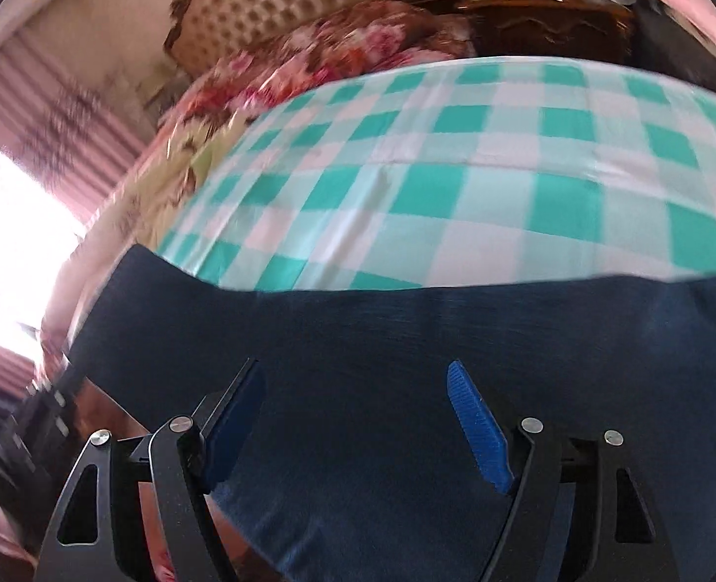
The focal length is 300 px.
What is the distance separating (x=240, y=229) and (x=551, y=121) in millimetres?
361

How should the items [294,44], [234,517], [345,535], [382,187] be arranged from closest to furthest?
[345,535] < [234,517] < [382,187] < [294,44]

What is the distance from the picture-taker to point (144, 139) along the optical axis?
1703 mm

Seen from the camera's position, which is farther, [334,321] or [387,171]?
[387,171]

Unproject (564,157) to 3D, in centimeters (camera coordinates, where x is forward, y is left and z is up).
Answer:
(18.2, -16.5, 10.5)

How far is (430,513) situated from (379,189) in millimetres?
250

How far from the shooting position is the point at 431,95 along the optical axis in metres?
0.305

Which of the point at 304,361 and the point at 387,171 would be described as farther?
the point at 387,171

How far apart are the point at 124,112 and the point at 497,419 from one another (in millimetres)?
2714

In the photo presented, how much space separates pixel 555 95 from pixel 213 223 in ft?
1.503

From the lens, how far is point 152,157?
941 mm

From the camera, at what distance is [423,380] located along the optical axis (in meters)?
0.162

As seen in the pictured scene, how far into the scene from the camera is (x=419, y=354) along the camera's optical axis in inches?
6.71

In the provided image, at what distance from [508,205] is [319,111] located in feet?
1.189

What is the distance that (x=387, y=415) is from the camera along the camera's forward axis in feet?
0.531

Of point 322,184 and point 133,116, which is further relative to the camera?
point 133,116

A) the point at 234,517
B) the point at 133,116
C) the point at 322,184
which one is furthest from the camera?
the point at 133,116

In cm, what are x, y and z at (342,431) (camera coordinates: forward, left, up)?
(16.9, 0.9, -8.6)

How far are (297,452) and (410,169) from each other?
0.246 m

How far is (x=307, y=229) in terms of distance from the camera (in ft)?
0.929

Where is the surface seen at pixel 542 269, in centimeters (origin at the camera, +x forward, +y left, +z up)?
(16.0, -11.3, 1.3)

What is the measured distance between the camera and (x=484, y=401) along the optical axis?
0.273 feet

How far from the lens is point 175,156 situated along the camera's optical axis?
688 mm
